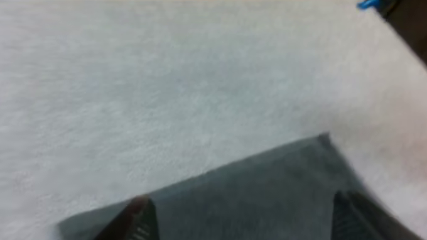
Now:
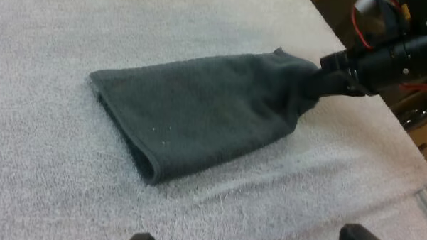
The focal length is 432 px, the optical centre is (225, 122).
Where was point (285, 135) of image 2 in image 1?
out of view
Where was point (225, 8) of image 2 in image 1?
[329, 84]
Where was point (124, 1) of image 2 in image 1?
[220, 94]
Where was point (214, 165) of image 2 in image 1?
out of view
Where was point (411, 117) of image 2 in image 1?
out of view
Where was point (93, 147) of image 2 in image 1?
out of view
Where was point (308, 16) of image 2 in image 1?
[419, 78]
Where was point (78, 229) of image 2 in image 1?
out of view
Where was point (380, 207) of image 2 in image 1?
out of view
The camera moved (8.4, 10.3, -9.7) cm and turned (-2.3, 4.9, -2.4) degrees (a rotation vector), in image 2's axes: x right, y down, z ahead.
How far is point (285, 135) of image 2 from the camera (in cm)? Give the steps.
In image 1: out of view, so can't triangulate
Depth by eye ≈ 51.4 cm
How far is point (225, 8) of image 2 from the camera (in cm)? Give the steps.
In image 1: (329, 84)
Lens distortion: small
Corrected for the turn = (329, 84) rotated by (2.3, -4.9, 2.4) degrees = (293, 71)
Shift in x = 293 - 225 = 68 px
Pixels from centre = 293 - 225 = 68 px
Depth = (focal length · move right - pixels from centre · move ahead) / shift = (432 · 8.4 - 68 · (-9.7)) / 68 = (3628.8 - (-659.6)) / 68 = 4288.4 / 68 = 63.1 cm
